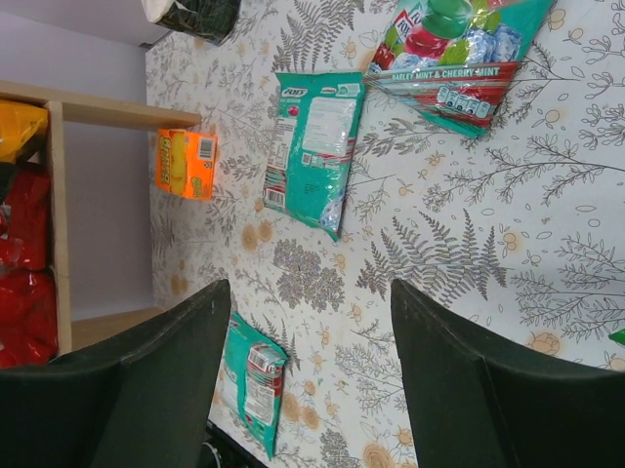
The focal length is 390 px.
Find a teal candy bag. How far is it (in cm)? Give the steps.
Location: (319, 106)
Edge pixels: (304, 223), (321, 74)
Size in pixels = sqrt((321 - 304)**2 + (223 - 74)**2) = 150 px
Physical size ~ 16.4 cm
Depth = focal length * physical size / size in pixels = 390 * 16.4 / 150 = 42.6 cm
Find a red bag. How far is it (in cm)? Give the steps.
Location: (24, 210)
Edge pixels: (22, 267), (26, 163)
Size in pixels = sqrt((26 - 22)**2 + (267 - 163)**2) = 104 px
Physical size ~ 14.1 cm
Depth = focal length * physical size / size in pixels = 390 * 14.1 / 104 = 52.9 cm
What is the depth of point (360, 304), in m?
0.414
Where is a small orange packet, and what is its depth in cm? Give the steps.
Location: (186, 158)
Edge pixels: (182, 196), (188, 131)
Size in pixels = sqrt((188 - 182)**2 + (196 - 131)**2) = 65 px
Physical size ~ 10.1 cm
Depth = focal length * physical size / size in pixels = 390 * 10.1 / 65 = 60.6 cm
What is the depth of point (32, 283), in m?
0.519
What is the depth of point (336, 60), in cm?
42.0
